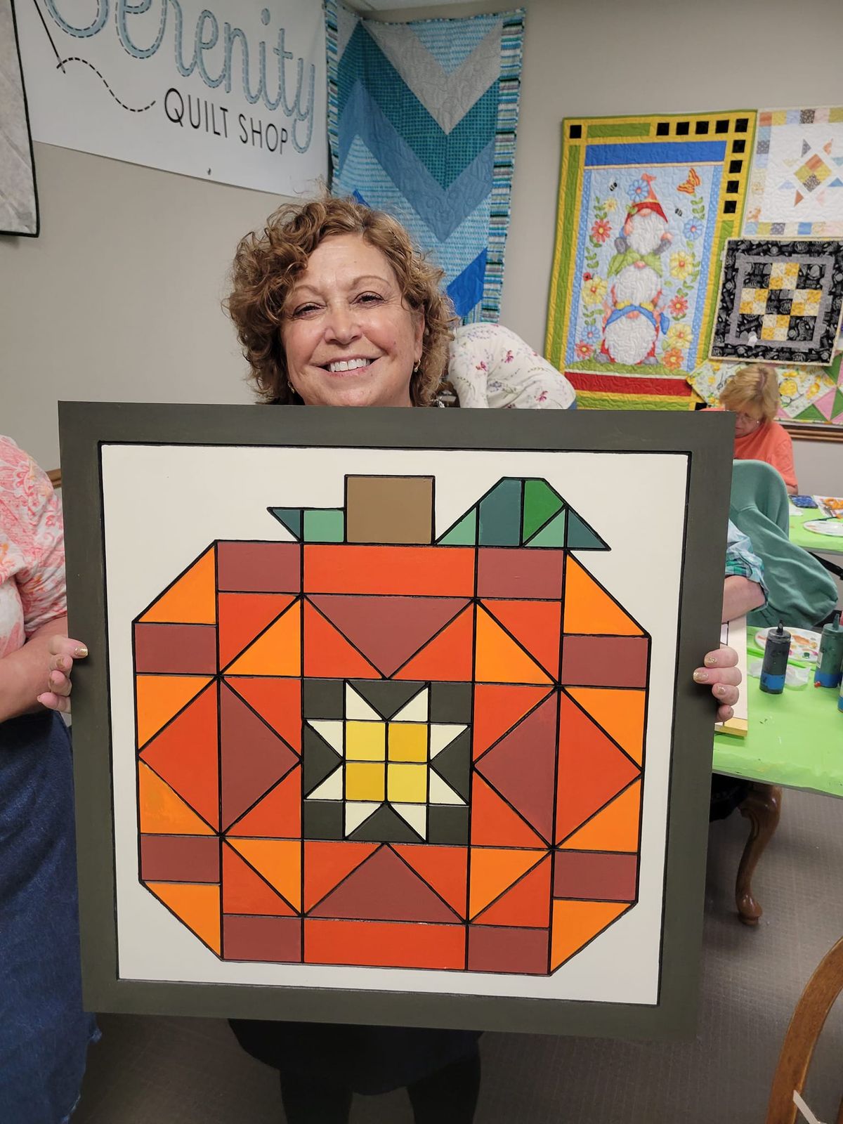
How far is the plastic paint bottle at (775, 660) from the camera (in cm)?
167.7
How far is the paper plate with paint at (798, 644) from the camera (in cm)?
193.4
